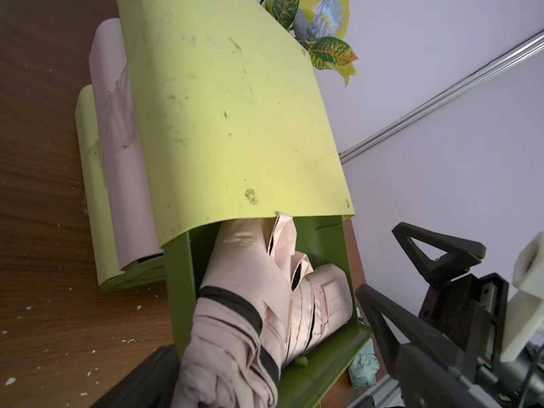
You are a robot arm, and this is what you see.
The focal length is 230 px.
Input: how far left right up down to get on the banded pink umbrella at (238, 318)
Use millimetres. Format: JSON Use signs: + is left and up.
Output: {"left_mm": 21, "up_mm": 2}
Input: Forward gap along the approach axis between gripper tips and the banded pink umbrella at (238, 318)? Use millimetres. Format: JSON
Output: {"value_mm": 15}
